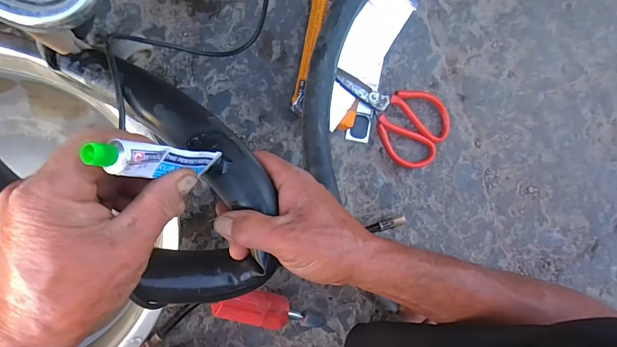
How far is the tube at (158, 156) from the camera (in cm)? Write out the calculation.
Opposite edges: (78, 151), (209, 168)
Real span across the line of sight ≈ 8.2 cm
Span in the image = sqrt((209 - 78)^2 + (168 - 151)^2) = 132 px
Focal length ≈ 350 px
Distance = focal length * real span / span in the image = 350 * 8.2 / 132 = 21.7 cm
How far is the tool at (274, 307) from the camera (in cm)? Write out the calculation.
Opposite edges: (212, 303), (320, 327)
Real span across the line of sight ≈ 13.9 cm
Span in the image = sqrt((320 - 212)^2 + (327 - 303)^2) = 111 px
Distance = focal length * real span / span in the image = 350 * 13.9 / 111 = 43.8 cm
